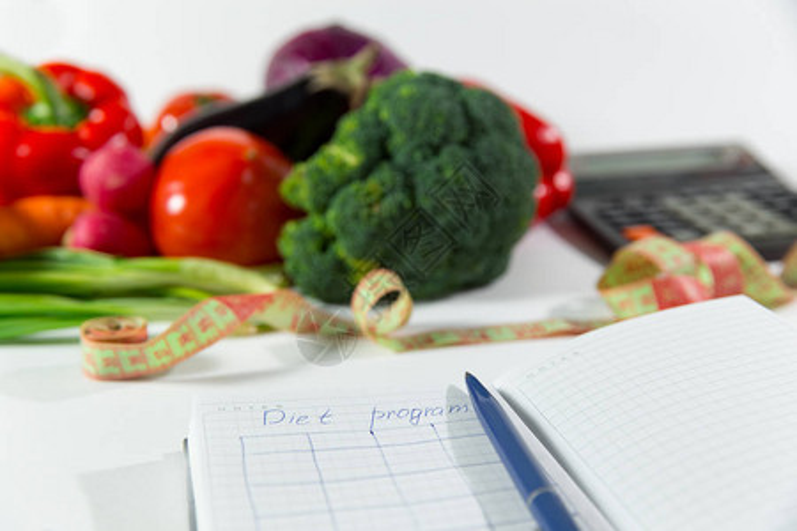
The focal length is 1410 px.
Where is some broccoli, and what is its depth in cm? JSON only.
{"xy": [411, 192], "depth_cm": 82.0}
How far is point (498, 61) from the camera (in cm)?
127.3
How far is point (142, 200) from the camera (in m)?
0.886
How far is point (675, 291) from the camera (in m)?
0.814
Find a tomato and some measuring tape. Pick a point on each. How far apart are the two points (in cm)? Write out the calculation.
Tomato: pixel (220, 197), depth ≈ 85.5 cm
Measuring tape: pixel (293, 312), depth ≈ 80.8 cm
Difference in the image plane ≈ 8.3 cm
Depth difference = 85.5 - 80.8 = 4.7 cm
Straight-line distance = sqrt(difference in the image plane^2 + depth difference^2) = sqrt(8.3^2 + 4.7^2) = 9.5 cm
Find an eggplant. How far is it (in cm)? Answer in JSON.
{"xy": [289, 108], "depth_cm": 91.8}
